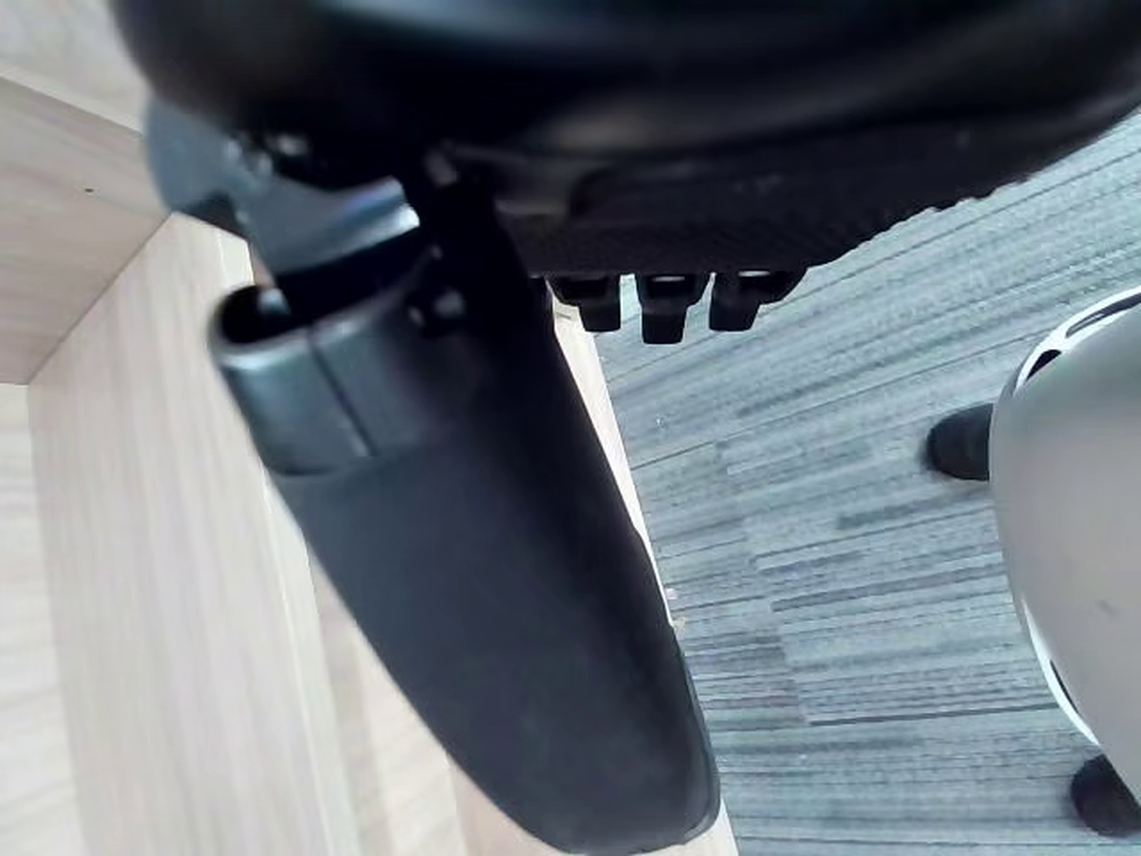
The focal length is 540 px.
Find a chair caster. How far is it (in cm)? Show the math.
Location: (956, 453)
Endpoints: (956, 478), (960, 410)
Apparent size = sqrt((960 - 956)**2 + (478 - 410)**2) = 68 px
Actual size ~ 6.4 cm
Depth = focal length * actual size / apparent size = 540 * 6.4 / 68 = 50.8 cm
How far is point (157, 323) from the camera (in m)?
0.352
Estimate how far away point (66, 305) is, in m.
0.399
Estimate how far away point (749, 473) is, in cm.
61.7
